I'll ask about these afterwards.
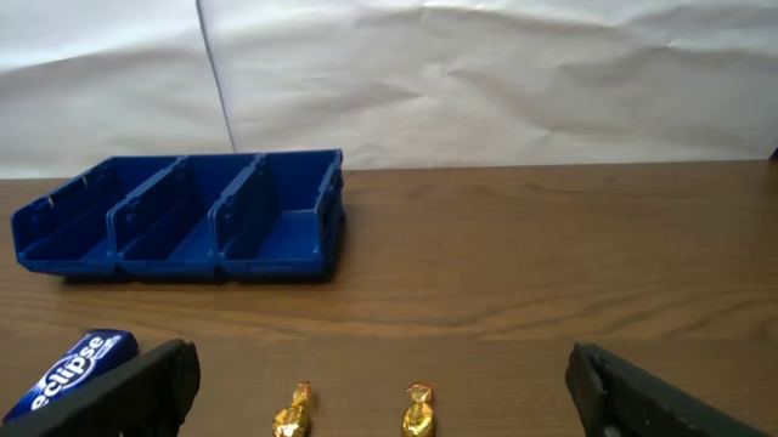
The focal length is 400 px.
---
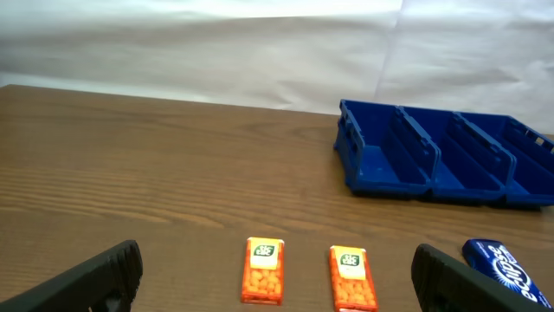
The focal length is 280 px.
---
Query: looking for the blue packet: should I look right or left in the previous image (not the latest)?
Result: Left
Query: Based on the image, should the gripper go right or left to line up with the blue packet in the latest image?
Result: Right
